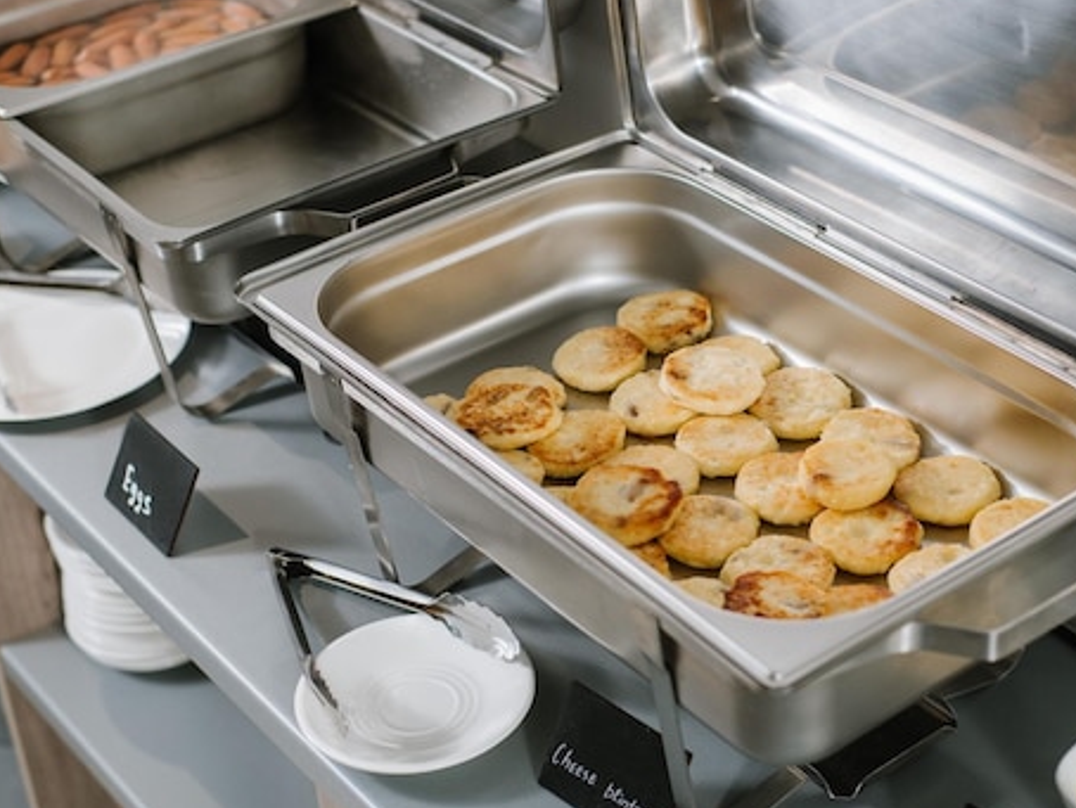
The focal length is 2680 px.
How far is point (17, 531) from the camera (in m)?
2.115
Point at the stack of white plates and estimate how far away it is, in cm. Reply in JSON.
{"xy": [107, 614], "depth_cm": 204.3}
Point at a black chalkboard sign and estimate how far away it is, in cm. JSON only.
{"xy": [610, 771], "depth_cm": 154.1}
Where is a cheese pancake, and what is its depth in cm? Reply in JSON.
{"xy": [946, 489], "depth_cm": 158.7}
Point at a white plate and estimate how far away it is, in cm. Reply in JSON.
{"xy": [413, 697], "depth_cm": 162.1}
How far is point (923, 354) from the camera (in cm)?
162.1
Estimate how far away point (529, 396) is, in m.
1.672
